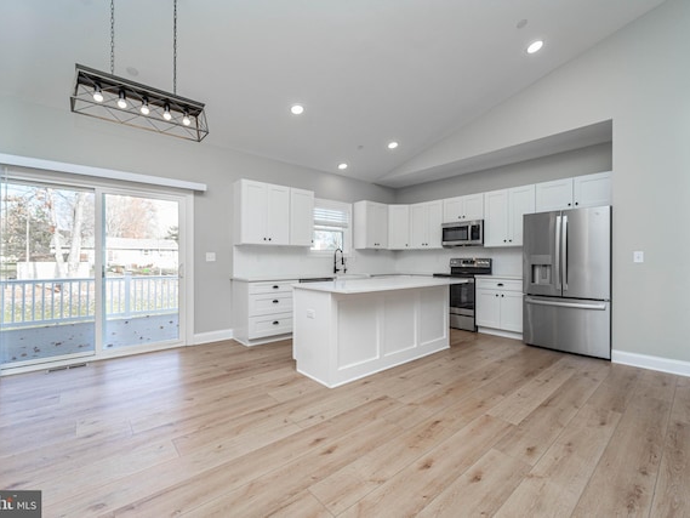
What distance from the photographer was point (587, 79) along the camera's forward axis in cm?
361

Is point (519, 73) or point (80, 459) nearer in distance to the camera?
point (80, 459)

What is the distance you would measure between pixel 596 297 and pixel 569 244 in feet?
2.20

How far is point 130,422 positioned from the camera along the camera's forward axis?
7.32ft

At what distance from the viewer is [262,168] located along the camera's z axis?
16.0 ft

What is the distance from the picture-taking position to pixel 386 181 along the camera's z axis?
632cm

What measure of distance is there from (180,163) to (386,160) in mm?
3281

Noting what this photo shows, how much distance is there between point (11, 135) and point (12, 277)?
142 centimetres

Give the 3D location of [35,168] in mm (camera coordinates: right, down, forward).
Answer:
(-3164, -932, 3205)

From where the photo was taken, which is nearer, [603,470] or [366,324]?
[603,470]

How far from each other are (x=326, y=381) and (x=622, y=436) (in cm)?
215

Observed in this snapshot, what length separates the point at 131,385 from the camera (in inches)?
114

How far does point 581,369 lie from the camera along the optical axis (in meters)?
3.30

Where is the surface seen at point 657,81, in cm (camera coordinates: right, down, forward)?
(322, -182, 321)

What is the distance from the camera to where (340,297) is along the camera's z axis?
2.85 meters

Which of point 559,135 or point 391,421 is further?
point 559,135

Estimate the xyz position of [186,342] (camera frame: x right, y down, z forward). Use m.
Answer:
(-2.12, 1.12, 4.18)

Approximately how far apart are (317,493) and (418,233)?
5012 millimetres

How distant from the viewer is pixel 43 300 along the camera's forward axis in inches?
136

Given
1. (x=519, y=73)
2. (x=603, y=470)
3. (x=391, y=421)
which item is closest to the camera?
(x=603, y=470)

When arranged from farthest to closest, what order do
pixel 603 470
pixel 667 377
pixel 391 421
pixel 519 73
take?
pixel 519 73 → pixel 667 377 → pixel 391 421 → pixel 603 470

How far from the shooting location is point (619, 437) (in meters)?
2.04

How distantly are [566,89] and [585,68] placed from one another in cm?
24
